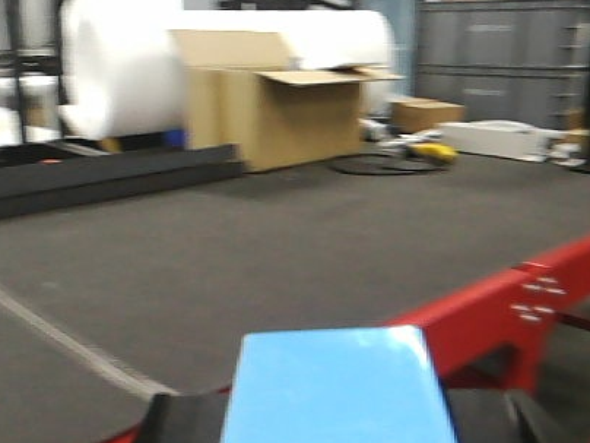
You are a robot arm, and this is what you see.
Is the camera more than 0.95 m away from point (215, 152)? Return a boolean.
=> true
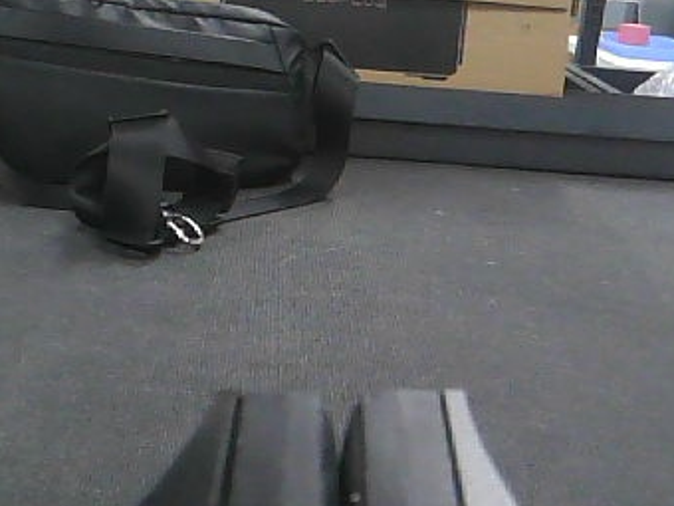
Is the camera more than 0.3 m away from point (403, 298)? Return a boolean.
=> true
